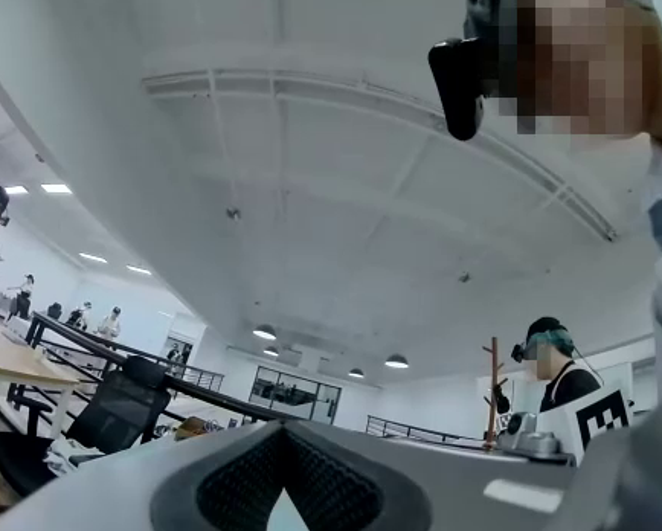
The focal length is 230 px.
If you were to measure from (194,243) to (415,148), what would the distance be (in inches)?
139.62

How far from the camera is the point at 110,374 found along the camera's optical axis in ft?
2.99

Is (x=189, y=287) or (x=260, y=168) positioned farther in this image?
(x=189, y=287)

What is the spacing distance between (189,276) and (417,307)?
4.70m

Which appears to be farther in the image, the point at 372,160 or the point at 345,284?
the point at 345,284

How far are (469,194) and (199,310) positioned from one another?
5143mm

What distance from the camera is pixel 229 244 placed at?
4427 millimetres

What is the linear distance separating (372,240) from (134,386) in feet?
11.66

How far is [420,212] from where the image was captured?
10.373 feet

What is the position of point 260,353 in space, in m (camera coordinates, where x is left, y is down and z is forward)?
(2.224, 2.795, 6.714)

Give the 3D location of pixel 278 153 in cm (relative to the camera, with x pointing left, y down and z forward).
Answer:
(59.6, -139.8, 272.1)

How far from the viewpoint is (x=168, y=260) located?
3015 mm

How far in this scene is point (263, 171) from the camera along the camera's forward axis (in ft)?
9.73

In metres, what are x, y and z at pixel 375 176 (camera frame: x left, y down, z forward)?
(-0.560, -1.085, 2.837)

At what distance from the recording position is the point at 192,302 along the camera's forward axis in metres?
4.04

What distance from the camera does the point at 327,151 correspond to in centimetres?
266.2

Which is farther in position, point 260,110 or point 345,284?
point 345,284

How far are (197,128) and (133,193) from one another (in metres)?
1.11

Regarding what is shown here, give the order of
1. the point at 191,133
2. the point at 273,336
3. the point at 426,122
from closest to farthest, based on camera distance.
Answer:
the point at 426,122, the point at 191,133, the point at 273,336

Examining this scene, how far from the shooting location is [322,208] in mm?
3412

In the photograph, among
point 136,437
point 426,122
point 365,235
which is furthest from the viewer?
point 365,235

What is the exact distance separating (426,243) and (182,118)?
146.72 inches

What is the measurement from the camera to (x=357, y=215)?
3.42 meters
